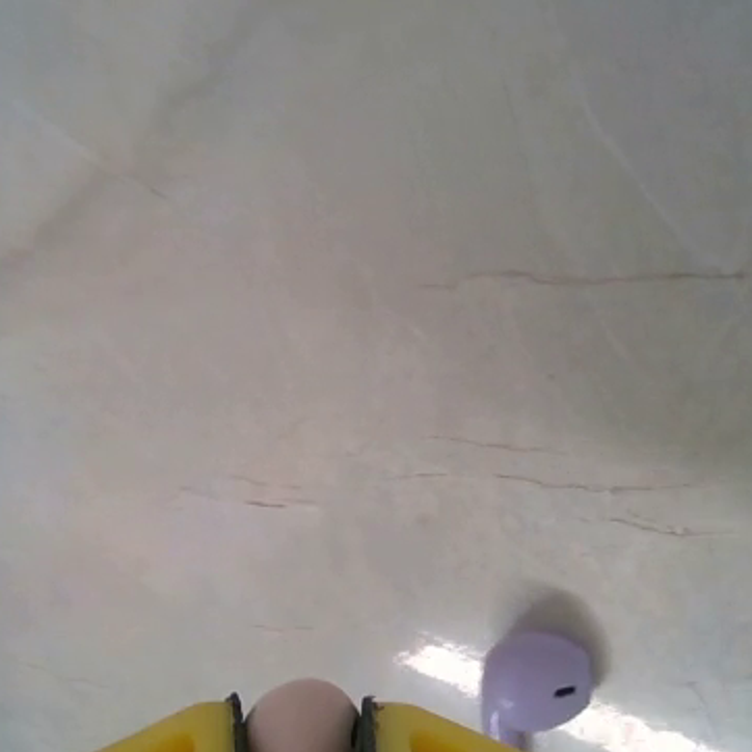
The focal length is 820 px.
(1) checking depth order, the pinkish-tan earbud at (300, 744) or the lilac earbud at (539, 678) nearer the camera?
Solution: the pinkish-tan earbud
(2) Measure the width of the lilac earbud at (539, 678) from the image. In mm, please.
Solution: about 18mm
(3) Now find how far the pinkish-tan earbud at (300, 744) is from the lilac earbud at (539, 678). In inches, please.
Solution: about 2.3in
